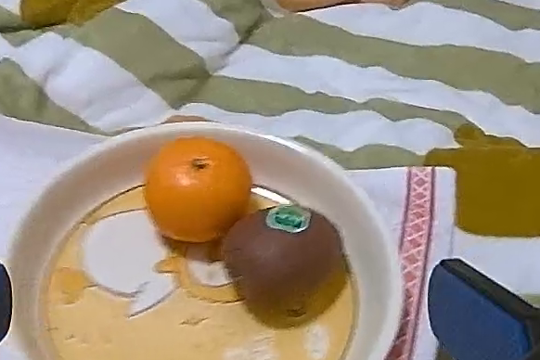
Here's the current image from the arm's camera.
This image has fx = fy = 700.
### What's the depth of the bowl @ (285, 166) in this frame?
39.3 cm

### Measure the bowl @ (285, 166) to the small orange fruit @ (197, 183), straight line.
6.4 cm

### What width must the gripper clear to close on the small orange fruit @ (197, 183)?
5.5 cm

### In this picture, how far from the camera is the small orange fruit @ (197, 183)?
35.1 cm

